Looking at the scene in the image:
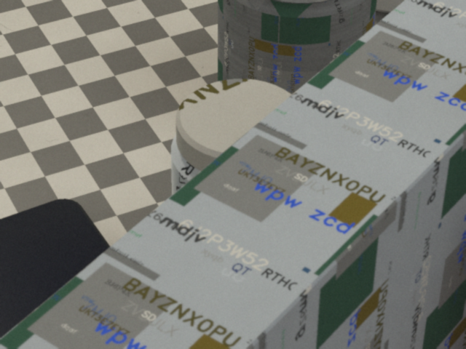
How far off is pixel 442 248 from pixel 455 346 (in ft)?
0.25

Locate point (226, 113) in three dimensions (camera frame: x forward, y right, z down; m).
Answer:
(0.621, -0.003, -0.027)

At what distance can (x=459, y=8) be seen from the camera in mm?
505

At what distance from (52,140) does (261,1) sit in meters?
0.15

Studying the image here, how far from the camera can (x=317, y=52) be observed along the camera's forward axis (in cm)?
72.6

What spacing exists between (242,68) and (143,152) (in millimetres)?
73

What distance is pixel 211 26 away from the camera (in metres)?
0.86

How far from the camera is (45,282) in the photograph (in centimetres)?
67.6

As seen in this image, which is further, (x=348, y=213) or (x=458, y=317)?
(x=458, y=317)

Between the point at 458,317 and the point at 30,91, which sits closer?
the point at 458,317

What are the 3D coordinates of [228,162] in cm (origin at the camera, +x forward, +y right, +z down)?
(43.7, -0.1, -0.4)

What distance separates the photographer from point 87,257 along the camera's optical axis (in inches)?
27.13

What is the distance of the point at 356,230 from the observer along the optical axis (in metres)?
0.41

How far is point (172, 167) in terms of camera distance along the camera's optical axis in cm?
63.1

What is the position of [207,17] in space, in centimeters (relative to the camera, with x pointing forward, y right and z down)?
(86.7, -1.6, -9.9)

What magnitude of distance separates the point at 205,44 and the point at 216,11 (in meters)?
0.04

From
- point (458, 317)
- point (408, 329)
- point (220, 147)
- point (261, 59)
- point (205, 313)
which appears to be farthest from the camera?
point (261, 59)

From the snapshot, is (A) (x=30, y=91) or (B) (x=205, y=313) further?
(A) (x=30, y=91)

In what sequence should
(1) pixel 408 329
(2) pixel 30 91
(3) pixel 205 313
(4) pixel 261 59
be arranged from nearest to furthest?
(3) pixel 205 313 → (1) pixel 408 329 → (4) pixel 261 59 → (2) pixel 30 91

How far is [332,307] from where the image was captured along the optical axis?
0.41 meters

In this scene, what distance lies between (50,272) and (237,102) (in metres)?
0.13

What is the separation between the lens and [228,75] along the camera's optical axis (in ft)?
2.50

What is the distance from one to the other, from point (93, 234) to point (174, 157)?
0.313 feet
